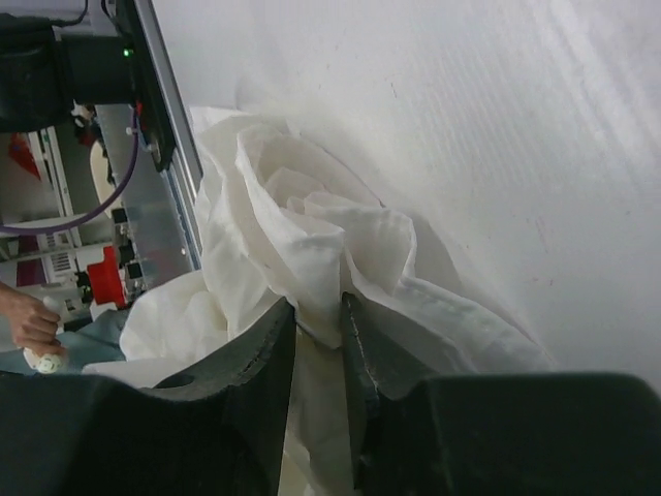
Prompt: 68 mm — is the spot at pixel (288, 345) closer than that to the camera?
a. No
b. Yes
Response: a

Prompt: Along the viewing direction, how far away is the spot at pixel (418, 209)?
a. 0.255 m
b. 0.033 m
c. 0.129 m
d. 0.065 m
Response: c

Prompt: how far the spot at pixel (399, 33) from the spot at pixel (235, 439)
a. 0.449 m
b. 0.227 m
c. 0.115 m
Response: c

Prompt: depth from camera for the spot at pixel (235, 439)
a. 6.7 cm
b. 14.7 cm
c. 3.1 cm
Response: a

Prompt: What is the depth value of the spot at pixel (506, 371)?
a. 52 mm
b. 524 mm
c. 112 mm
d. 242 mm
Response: c

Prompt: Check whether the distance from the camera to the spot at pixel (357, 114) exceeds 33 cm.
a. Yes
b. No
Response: b

